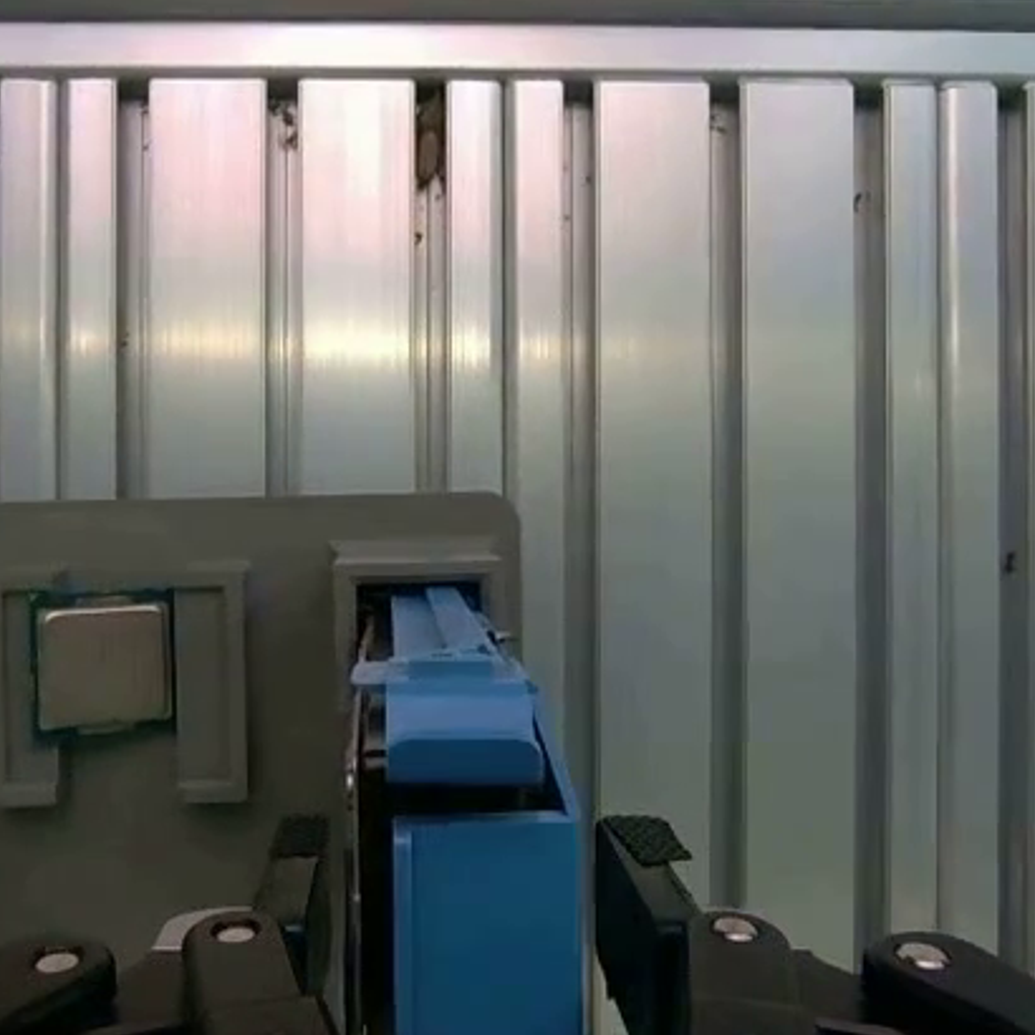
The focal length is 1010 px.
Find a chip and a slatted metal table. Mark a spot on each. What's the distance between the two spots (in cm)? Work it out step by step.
Chip: pixel (104, 662), depth: about 24.9 cm
Slatted metal table: pixel (814, 359), depth: about 27.2 cm
Offset in the image plane: about 20.2 cm
Depth offset = 27.2 - 24.9 = 2.3 cm
Straight-line distance = sqrt(offset in the image plane^2 + depth offset^2) = sqrt(20.2^2 + 2.3^2) = 20.3 cm
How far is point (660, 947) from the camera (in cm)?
11.5
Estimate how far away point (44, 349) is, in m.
0.268
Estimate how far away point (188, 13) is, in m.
0.274
